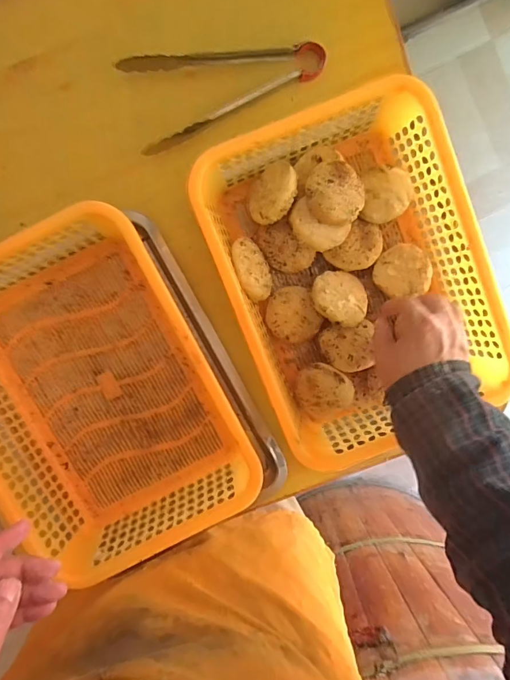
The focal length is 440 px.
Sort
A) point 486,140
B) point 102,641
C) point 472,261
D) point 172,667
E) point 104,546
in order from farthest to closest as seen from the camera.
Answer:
point 486,140 > point 104,546 > point 472,261 > point 102,641 > point 172,667

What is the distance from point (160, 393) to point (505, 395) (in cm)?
39.1

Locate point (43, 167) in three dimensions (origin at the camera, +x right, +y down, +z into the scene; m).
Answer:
(-0.242, -0.197, 0.509)

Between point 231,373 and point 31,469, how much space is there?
25.4 cm

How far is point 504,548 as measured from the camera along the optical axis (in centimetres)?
31.3

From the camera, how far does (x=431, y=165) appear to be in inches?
18.30

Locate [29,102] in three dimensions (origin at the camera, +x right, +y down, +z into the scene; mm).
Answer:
(-257, -270, 506)

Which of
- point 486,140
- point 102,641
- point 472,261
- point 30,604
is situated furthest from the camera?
point 486,140

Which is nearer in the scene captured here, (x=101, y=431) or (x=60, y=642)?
(x=60, y=642)

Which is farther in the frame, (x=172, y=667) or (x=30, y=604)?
(x=172, y=667)

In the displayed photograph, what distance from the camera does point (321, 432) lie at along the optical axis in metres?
0.527

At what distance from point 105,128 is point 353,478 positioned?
1094mm

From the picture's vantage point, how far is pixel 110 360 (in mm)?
537

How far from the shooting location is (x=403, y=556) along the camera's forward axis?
850mm

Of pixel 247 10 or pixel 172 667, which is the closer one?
pixel 172 667

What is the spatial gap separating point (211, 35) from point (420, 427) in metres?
0.482

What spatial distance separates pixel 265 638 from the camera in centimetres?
43.0

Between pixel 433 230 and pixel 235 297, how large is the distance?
244 mm

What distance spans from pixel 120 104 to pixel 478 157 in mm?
1093

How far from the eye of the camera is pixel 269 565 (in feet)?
1.720

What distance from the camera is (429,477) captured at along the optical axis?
0.377m

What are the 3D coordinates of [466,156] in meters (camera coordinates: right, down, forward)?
(0.595, -0.517, 1.234)

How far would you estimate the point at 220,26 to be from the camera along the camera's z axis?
50.2cm
